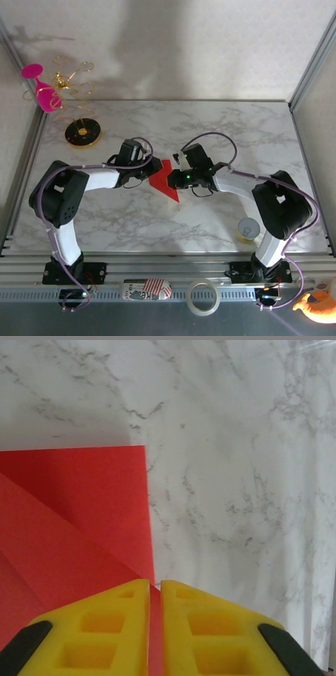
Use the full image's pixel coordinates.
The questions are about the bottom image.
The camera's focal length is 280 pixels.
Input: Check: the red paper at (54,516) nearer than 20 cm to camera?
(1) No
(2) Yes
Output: (2) Yes
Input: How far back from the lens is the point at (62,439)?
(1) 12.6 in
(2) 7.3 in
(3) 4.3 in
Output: (3) 4.3 in
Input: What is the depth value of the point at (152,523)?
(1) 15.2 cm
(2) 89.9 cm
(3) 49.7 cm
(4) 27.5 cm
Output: (1) 15.2 cm
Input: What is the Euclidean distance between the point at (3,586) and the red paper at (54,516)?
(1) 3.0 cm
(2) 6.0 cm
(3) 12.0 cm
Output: (1) 3.0 cm
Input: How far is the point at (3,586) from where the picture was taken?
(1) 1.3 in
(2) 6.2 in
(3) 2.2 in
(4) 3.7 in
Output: (4) 3.7 in
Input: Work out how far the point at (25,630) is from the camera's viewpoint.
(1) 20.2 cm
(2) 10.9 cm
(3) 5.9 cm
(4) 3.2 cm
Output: (3) 5.9 cm
